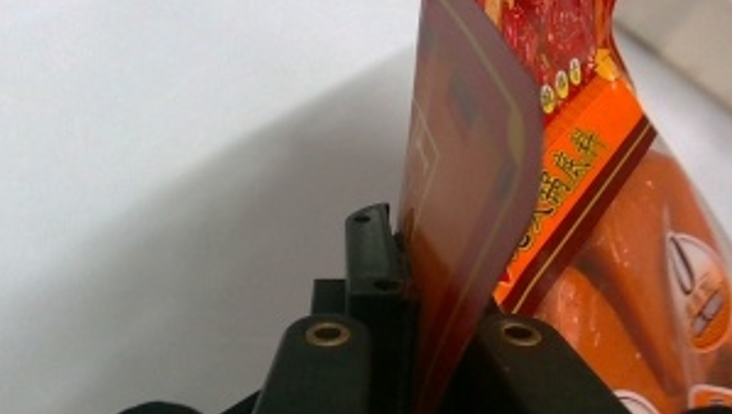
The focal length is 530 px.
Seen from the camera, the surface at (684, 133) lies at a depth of 30.1 centimetres.
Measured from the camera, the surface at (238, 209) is 19.9 centimetres away.
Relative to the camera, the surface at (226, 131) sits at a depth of 21.8 centimetres.
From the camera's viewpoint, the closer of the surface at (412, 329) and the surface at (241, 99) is the surface at (412, 329).
